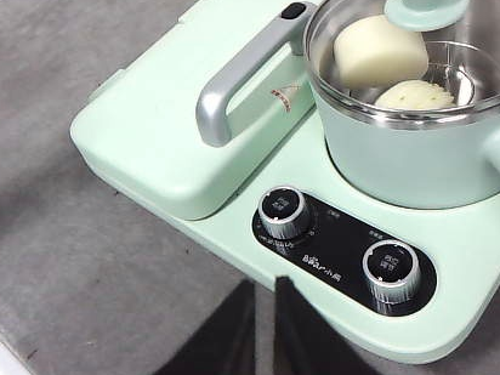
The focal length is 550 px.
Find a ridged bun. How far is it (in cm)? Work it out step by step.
Location: (415, 96)
Edge pixels: (381, 95), (452, 95)
Size in pixels = 452 − 381 = 71 px
Actual size ≈ 4.3 cm
Depth = focal length × actual size ÷ size in pixels = 550 × 4.3 ÷ 71 = 33.3 cm
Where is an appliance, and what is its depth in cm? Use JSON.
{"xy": [433, 331], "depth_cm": 31.0}
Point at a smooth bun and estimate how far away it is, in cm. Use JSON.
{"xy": [380, 50], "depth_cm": 36.4}
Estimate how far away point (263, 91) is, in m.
0.417
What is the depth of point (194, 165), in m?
0.394
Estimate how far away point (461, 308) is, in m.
0.315
